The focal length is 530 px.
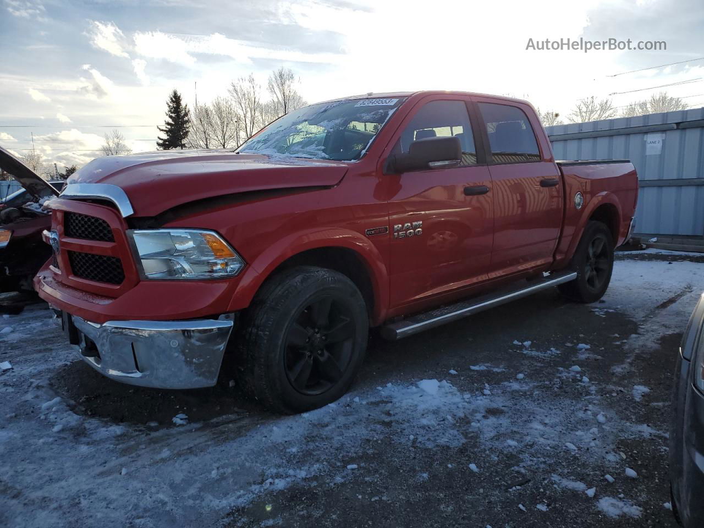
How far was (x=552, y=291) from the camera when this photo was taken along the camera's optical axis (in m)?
6.11

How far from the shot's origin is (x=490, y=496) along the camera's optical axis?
7.39 feet

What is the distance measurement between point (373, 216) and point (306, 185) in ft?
1.57

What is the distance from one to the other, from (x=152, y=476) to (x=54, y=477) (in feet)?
1.47

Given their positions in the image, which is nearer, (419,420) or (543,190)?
(419,420)

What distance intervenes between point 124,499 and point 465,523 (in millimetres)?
1439

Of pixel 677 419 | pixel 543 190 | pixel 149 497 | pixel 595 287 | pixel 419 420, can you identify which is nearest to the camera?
pixel 677 419

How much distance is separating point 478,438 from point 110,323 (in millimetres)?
1921

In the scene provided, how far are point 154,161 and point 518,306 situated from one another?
13.1 feet

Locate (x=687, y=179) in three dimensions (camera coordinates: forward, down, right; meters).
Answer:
(10.04, -1.62, 6.39)

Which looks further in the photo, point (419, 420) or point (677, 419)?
point (419, 420)

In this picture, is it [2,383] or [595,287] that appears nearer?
[2,383]

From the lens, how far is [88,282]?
9.05 ft

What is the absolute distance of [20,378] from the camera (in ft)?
11.7

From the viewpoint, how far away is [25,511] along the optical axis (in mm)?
2178

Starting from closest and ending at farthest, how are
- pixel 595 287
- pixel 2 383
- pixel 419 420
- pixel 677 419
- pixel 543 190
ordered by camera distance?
pixel 677 419 < pixel 419 420 < pixel 2 383 < pixel 543 190 < pixel 595 287

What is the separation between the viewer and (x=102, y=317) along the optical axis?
8.29 feet

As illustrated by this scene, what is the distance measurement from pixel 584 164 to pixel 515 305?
1565mm

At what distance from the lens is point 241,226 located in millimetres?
2584

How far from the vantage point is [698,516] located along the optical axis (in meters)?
1.55

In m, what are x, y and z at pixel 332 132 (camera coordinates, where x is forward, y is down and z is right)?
(3.59, -0.89, -0.13)

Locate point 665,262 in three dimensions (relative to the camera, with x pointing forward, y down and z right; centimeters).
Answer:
(805, -2, 479)

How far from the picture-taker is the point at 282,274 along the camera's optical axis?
9.30 feet
